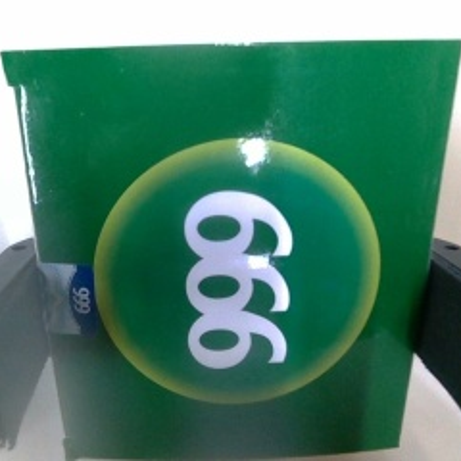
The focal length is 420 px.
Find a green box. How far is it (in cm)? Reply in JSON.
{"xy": [233, 162], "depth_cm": 7.1}
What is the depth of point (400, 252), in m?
0.077
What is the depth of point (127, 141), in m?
0.070
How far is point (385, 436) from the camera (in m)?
0.089
